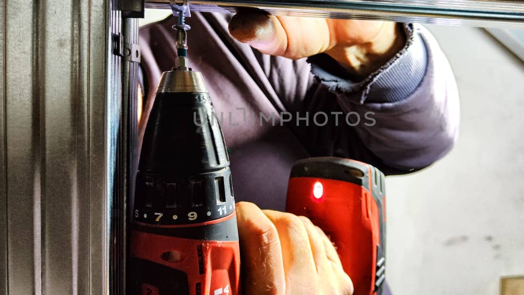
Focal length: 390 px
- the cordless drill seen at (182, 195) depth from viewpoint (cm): 26.6
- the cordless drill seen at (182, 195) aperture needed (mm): 67
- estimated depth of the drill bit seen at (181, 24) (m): 0.282
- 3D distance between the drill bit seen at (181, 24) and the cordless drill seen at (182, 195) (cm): 12.0
